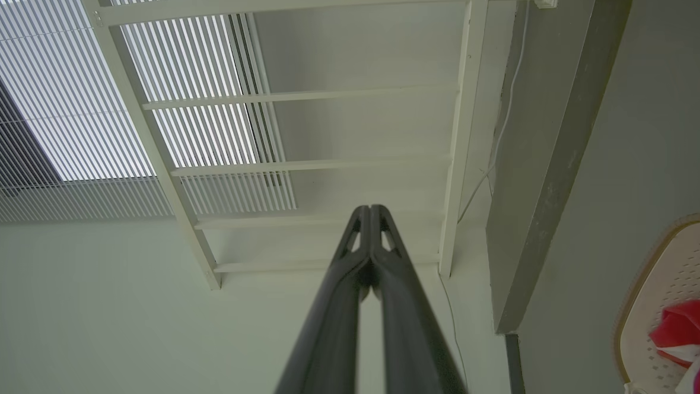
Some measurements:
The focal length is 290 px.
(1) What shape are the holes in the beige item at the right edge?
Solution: Small and round
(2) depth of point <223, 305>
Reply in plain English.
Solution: By my estimate, point <223, 305> is 113 cm from the camera.
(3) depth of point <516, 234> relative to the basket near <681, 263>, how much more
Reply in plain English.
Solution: The offset in depth of point <516, 234> relative to the basket near <681, 263> is 50 cm.
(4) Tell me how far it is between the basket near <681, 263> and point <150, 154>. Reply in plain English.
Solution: The direct distance between the basket near <681, 263> and point <150, 154> works out to 113 cm.
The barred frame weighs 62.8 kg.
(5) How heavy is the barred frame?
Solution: 62.8 kg
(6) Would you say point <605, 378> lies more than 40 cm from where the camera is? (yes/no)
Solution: yes
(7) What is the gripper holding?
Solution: Nothing
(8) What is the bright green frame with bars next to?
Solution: The frame with bars is off-white, not bright green, and it is next to the window blinds.
